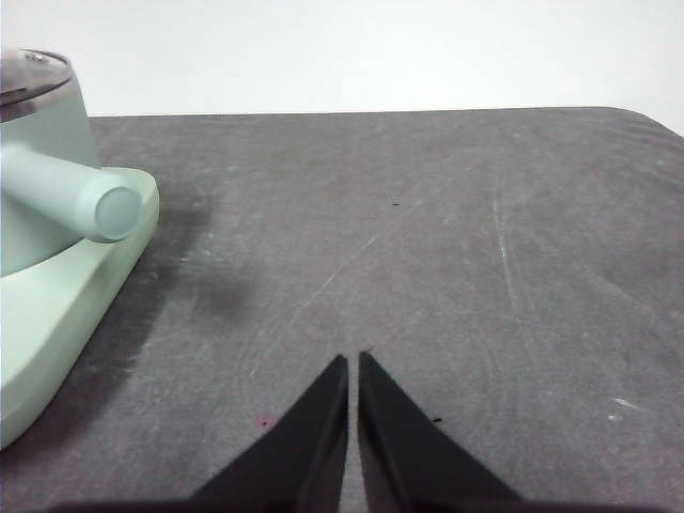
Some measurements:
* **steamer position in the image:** column 43, row 192
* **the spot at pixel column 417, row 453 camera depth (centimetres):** 8
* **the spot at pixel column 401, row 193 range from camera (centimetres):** 48
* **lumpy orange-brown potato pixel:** no lumpy orange-brown potato visible
